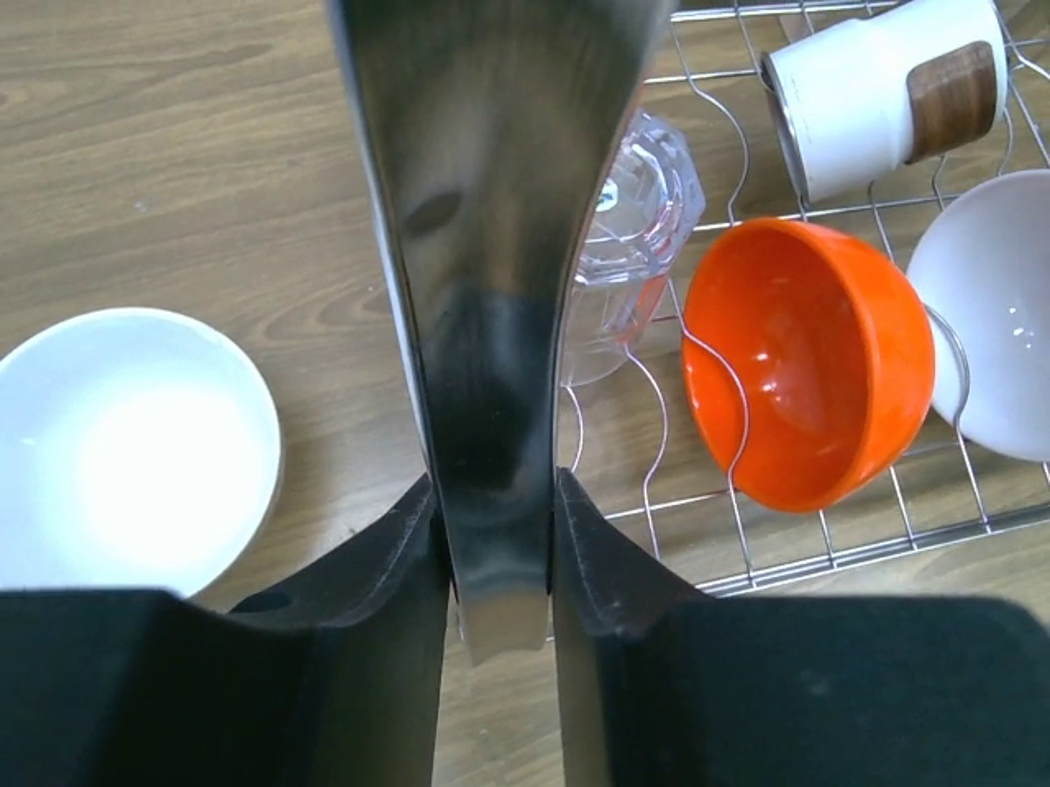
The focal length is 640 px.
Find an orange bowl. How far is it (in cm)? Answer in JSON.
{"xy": [817, 323], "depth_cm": 25.7}
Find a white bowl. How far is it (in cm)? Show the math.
Position in the image: (978, 269)
Edge pixels: (978, 187), (978, 441)
Size in pixels = 441 - 187 = 254 px
Real size ≈ 10.4 cm
Depth = focal length * real size / size in pixels = 640 * 10.4 / 254 = 26.2 cm
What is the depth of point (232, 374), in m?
0.26
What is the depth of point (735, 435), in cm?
28.2
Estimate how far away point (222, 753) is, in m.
0.04
